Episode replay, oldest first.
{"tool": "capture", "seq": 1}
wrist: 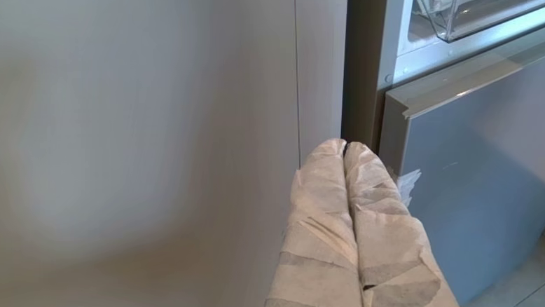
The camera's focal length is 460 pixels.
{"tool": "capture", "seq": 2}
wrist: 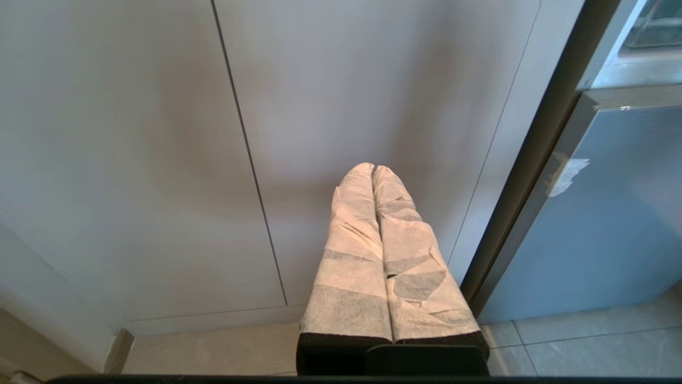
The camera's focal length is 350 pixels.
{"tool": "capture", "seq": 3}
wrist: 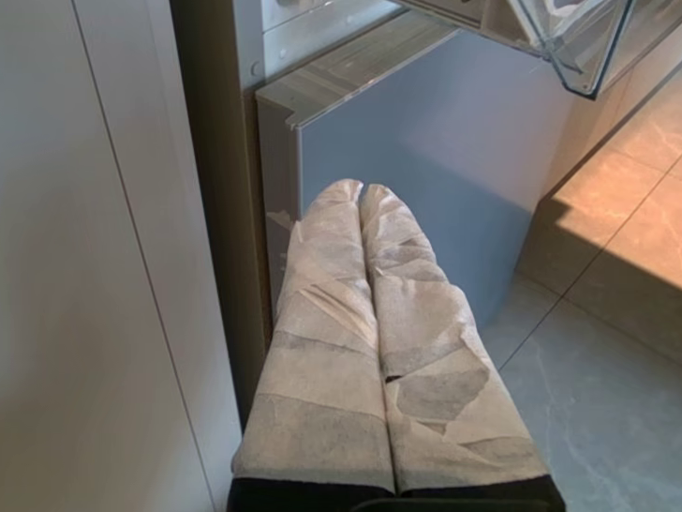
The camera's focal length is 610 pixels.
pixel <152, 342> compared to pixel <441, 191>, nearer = pixel <152, 342>
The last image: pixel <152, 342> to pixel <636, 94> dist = 1.54 m
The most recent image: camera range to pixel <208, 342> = 0.66 m
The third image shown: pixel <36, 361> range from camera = 0.47 m
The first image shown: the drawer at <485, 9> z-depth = 0.63 m
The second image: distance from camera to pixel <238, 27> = 0.48 m
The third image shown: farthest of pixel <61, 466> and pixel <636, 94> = pixel <636, 94>
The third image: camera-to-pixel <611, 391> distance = 1.24 m
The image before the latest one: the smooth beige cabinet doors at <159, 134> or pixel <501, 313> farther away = pixel <501, 313>
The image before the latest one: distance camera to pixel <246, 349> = 1.06 m
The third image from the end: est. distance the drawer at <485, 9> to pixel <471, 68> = 0.09 m
